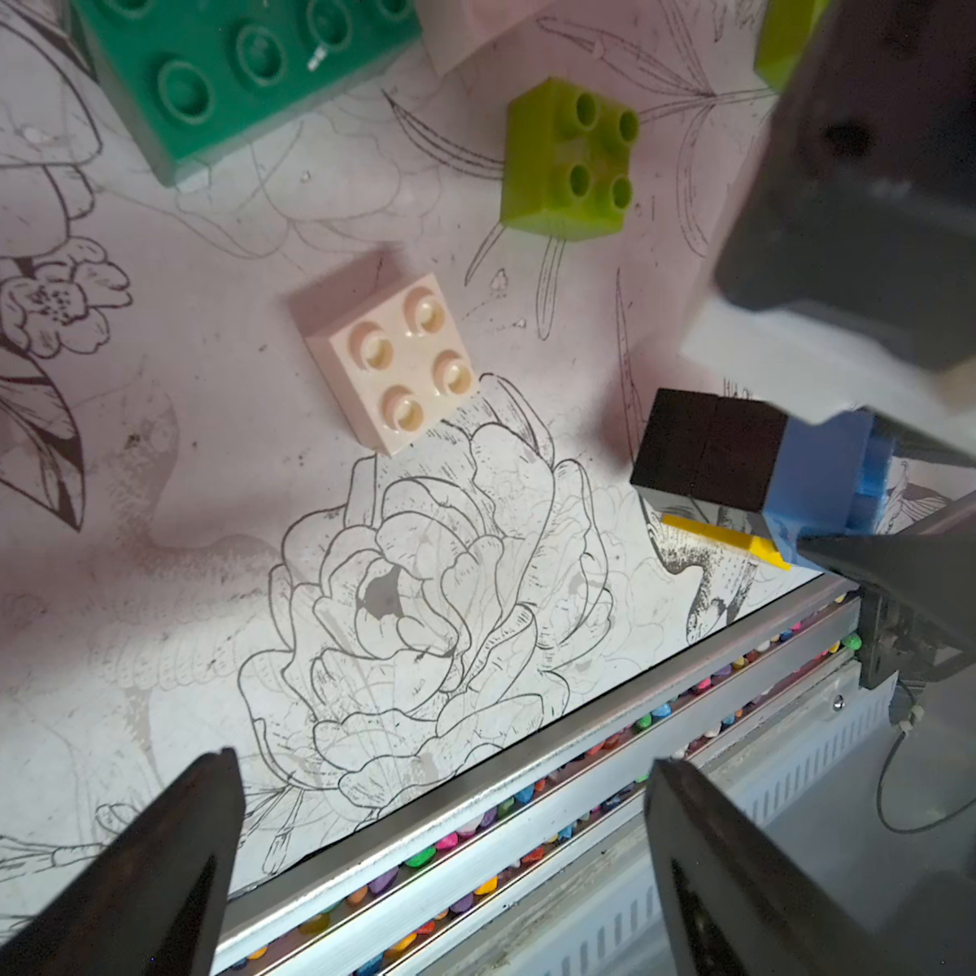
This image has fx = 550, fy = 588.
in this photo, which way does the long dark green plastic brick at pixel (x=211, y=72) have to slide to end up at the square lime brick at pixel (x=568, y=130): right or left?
right
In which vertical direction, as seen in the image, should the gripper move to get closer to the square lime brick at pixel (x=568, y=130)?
up
